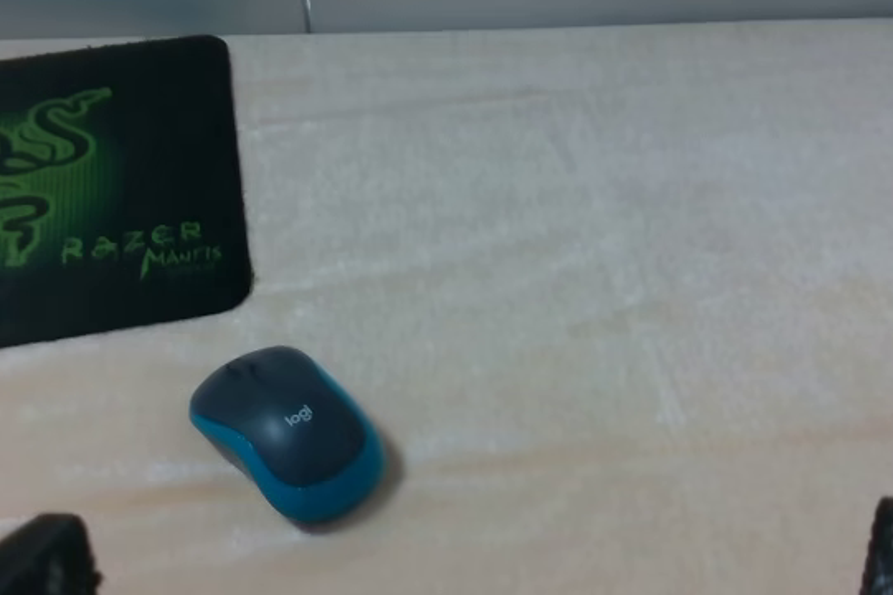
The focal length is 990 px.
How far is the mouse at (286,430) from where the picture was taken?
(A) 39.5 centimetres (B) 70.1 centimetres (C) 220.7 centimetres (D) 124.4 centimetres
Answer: A
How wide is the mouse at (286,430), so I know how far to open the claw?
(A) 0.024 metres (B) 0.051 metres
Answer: B
